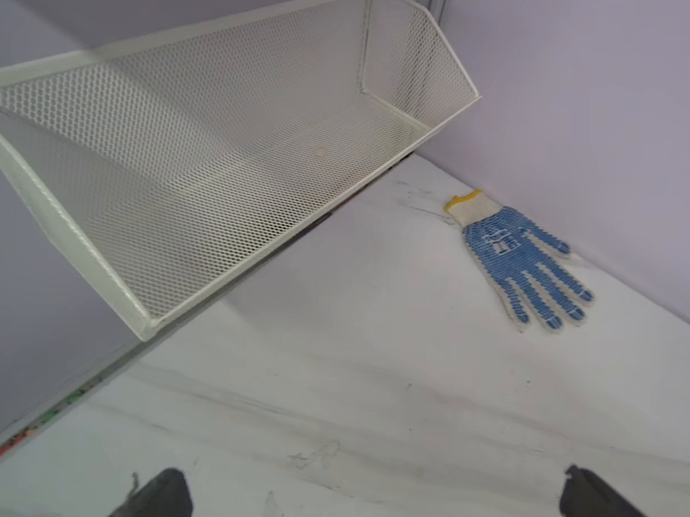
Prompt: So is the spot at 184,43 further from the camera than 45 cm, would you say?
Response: no

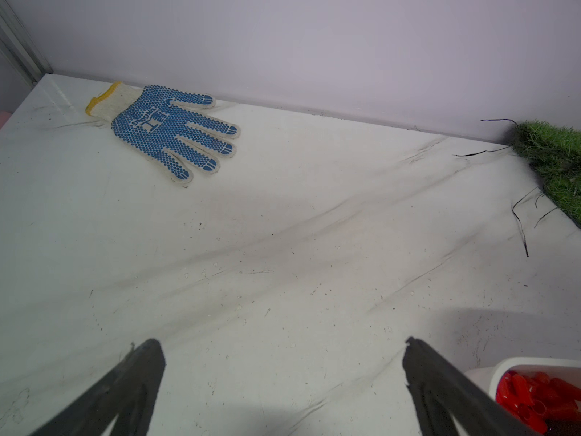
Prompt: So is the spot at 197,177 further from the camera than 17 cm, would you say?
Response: yes

